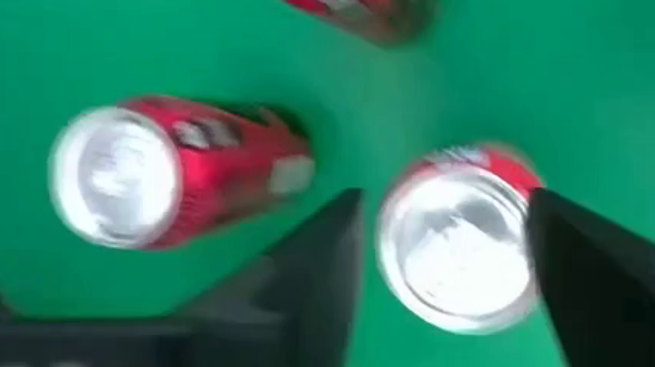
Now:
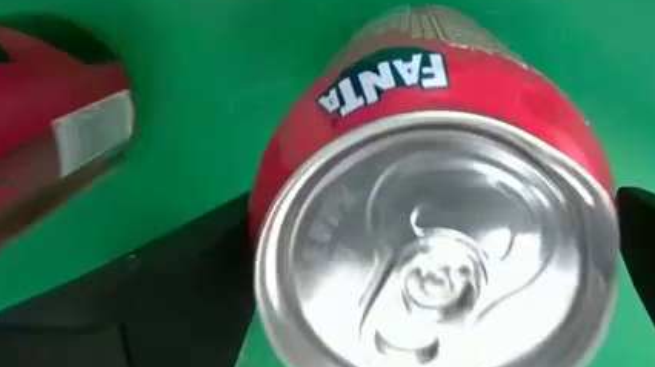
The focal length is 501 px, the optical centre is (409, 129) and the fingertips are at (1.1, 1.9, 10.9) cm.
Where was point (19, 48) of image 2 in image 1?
[273, 121]
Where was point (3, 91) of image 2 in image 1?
[266, 140]
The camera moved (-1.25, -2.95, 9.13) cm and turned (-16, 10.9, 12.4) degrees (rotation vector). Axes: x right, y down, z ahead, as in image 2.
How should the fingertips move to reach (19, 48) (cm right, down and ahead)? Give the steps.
Same point in image 1: (273, 121)
Lens distortion: small
Corrected for the turn = (273, 121) rotated by (16, -10.9, -12.4) degrees = (142, 16)
Parallax in x = 142 − 19 = 123 px
Pixels from centre = 142 − 409 = -267 px
Depth = (focal length × move right − pixels from centre × move ahead) ÷ parallax = (501 × (-1.25) − (-267) × 9.13) ÷ 123 = (-626.25 − (-2437.71)) ÷ 123 = 1811.46 ÷ 123 = 14.7 cm
Right of the camera ≈ -11.6 cm
Down from the camera ≈ -2.4 cm
From the fingertips = (right, down, depth) − fingertips = (-11.6, -2.4, 14.7) − (1.1, 1.9, 10.9) = (-12.7, -4.3, 3.8) cm
If I closed now, would that point be between the fingertips? no
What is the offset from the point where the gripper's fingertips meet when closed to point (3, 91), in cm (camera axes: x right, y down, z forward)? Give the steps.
Same point in image 1: (266, 140)
Lens distortion: small
Corrected for the turn = (266, 140) rotated by (16, -10.9, -12.4) degrees = (141, 39)
Parallax in x = 141 − 3 = 138 px
Pixels from centre = 141 − 409 = -268 px
Depth = (focal length × move right − pixels from centre × move ahead) ÷ parallax = (501 × (-1.25) − (-268) × 9.13) ÷ 138 = (-626.25 − (-2446.84)) ÷ 138 = 1820.59 ÷ 138 = 13.2 cm
Right of the camera ≈ -10.9 cm
Down from the camera ≈ -1.0 cm
From the fingertips = (right, down, depth) − fingertips = (-10.9, -1.0, 13.2) − (1.1, 1.9, 10.9) = (-12.0, -2.9, 2.3) cm
If I closed now, would that point be between the fingertips? no
